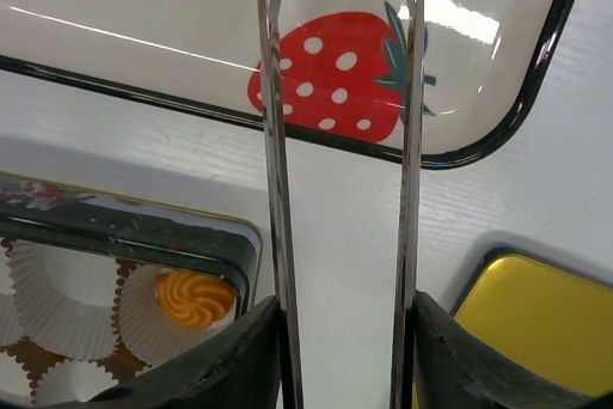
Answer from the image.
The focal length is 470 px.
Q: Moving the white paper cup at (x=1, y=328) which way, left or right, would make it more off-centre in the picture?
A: left
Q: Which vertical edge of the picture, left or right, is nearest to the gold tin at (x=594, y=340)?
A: right
